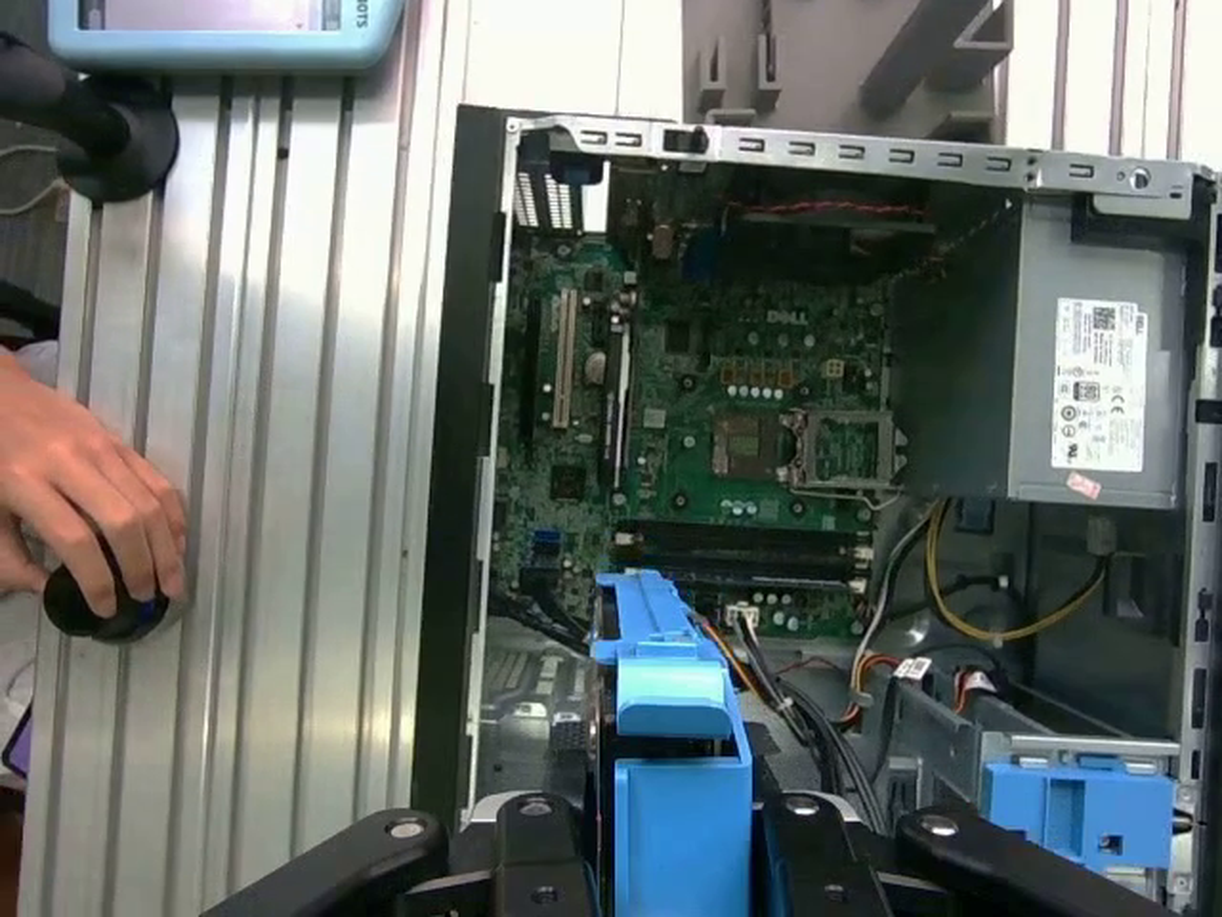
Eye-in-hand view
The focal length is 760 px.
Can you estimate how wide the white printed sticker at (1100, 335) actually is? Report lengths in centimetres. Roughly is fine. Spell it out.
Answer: four centimetres
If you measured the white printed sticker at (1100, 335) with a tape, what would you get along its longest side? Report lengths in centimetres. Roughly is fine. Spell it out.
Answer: eight centimetres
